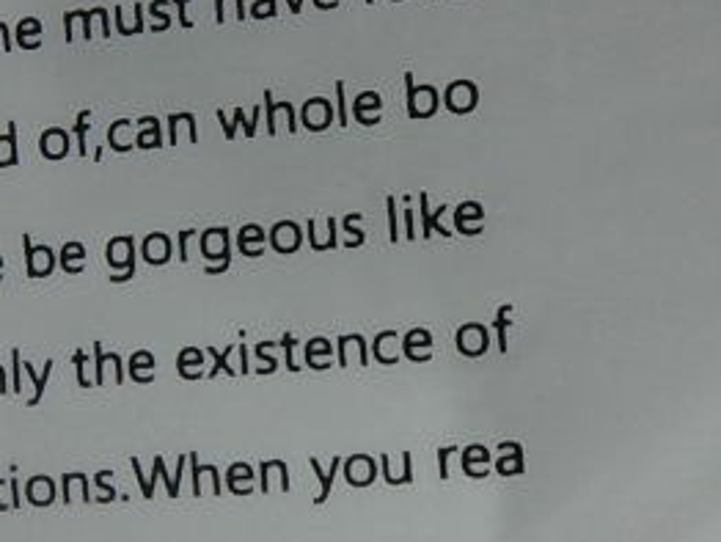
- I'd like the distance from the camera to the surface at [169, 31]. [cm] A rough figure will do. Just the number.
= 25
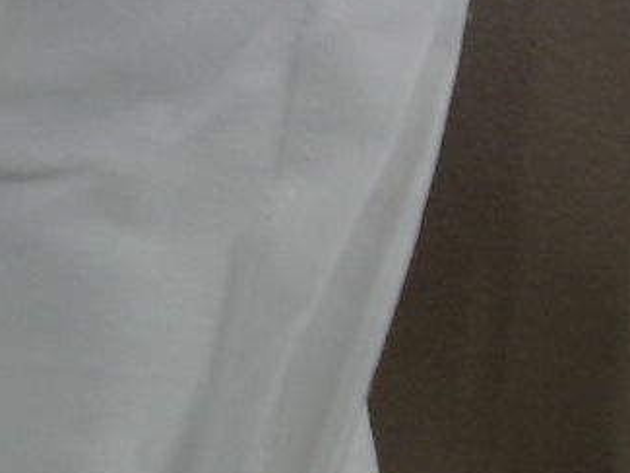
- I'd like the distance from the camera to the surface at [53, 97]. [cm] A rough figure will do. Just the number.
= 14
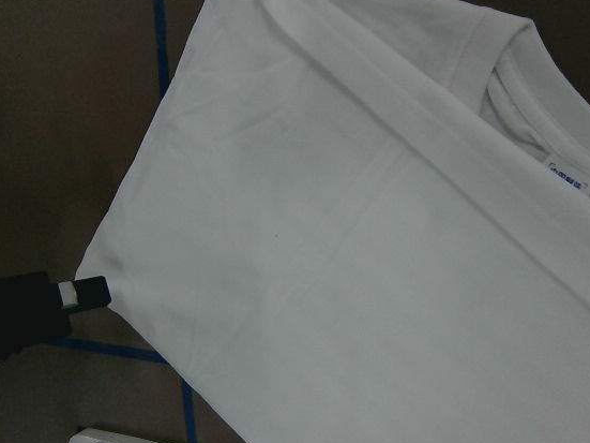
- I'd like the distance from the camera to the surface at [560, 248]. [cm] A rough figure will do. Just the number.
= 28
